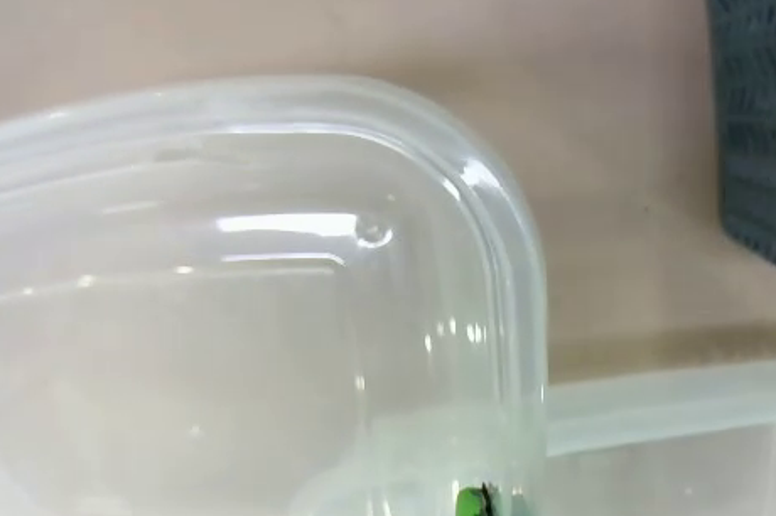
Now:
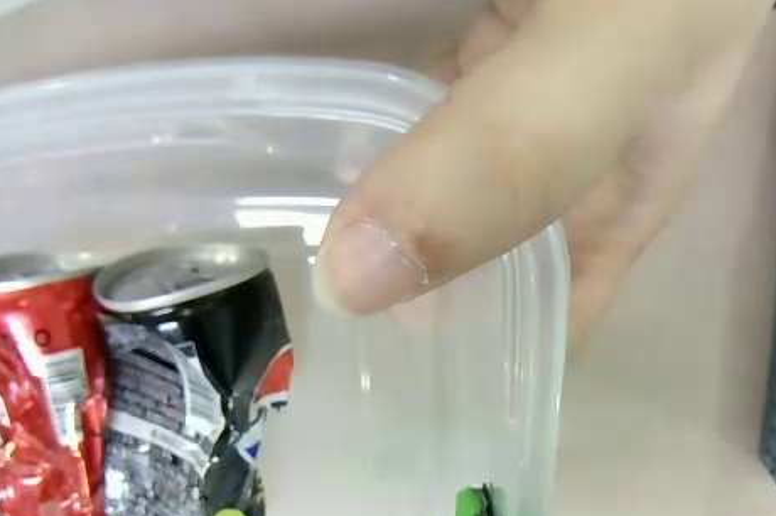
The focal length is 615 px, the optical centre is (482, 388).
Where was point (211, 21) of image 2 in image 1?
out of view
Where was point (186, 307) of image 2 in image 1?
moved
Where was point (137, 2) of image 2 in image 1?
out of view
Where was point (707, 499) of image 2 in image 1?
[666, 281]
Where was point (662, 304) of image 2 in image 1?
[575, 34]
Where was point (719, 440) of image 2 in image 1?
[669, 201]
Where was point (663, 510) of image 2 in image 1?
[612, 292]
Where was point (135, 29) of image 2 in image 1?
out of view
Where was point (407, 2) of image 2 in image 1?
out of view
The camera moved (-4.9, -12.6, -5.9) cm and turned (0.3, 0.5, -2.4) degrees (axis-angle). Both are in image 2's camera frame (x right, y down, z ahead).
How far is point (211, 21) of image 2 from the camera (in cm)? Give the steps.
Same point in image 1: out of view, so can't triangulate
Depth by eye ≈ 25.2 cm
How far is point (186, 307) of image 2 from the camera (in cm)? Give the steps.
Same point in image 1: it moved, so can't triangulate
Depth by eye ≈ 14.4 cm
